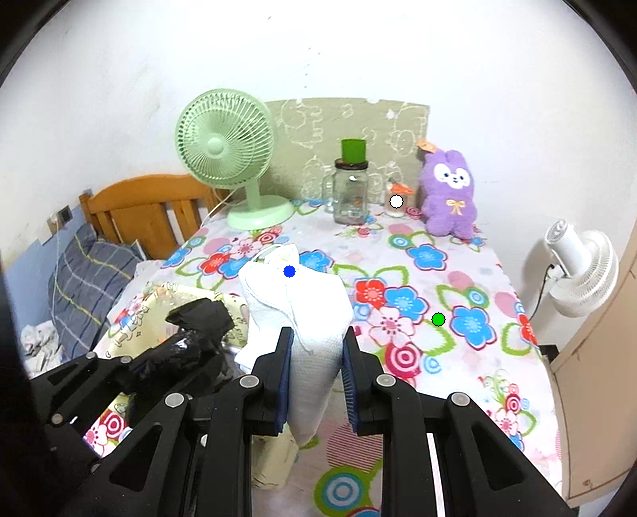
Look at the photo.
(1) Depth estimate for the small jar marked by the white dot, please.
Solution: Around 54.8 centimetres.
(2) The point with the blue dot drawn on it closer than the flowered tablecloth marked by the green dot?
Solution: Yes.
